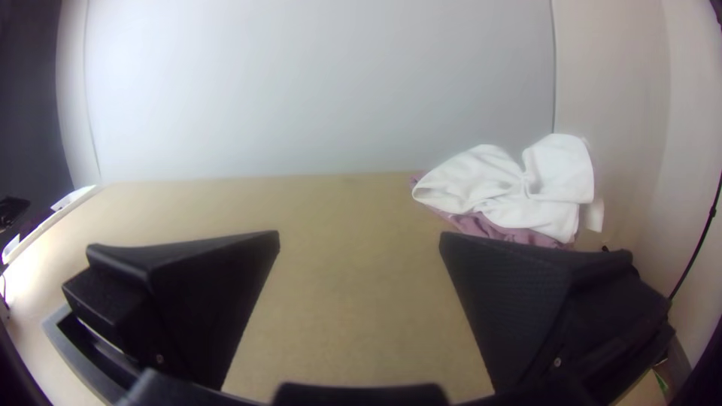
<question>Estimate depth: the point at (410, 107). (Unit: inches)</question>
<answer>25.0 inches.</answer>
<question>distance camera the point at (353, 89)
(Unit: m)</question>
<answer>0.623 meters.</answer>
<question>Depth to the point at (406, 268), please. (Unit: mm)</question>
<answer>281 millimeters.</answer>
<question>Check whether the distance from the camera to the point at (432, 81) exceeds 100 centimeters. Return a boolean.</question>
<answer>False</answer>
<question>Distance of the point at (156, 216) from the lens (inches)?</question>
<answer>16.0 inches.</answer>
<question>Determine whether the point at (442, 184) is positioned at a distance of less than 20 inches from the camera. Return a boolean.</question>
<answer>True</answer>
